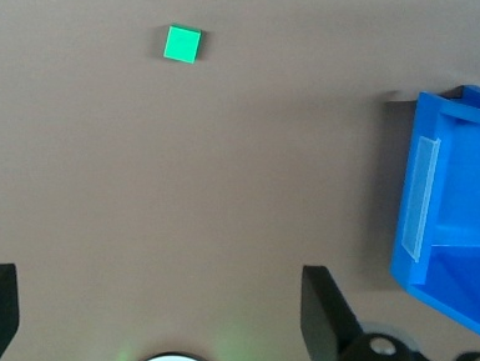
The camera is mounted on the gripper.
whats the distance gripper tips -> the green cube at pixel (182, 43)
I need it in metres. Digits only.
0.409

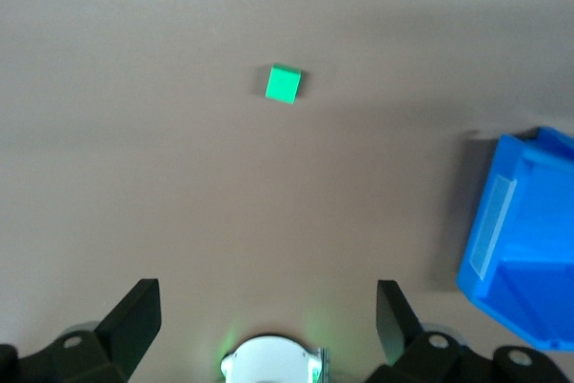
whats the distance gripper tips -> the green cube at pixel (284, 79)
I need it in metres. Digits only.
0.314

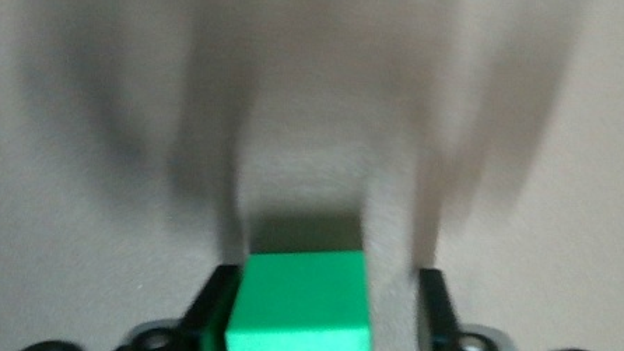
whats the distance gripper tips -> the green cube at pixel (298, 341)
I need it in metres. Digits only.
0.043

